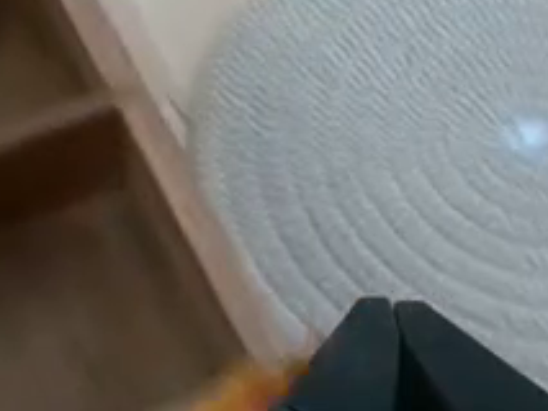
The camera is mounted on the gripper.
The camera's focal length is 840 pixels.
Question: Range to the spot at pixel <284, 157> in mm? Just the number.
Answer: 244

Question: Depth-wise, which is further back, the spot at pixel <469, 132> or the spot at pixel <194, 342>?
Answer: spot at pixel <469, 132>

Question: Check whether the distance from the camera to the spot at pixel <492, 265> is below 340mm.
Answer: yes

Question: What distance separates the spot at pixel <533, 345> from the camera in mm? Just the number.
Answer: 217

Question: what is distance of the spot at pixel <495, 139> to the camera
(in mm) Just the number.
Answer: 251

Question: What is the depth value of the spot at pixel <78, 245> in mm? Just the number.
Answer: 226

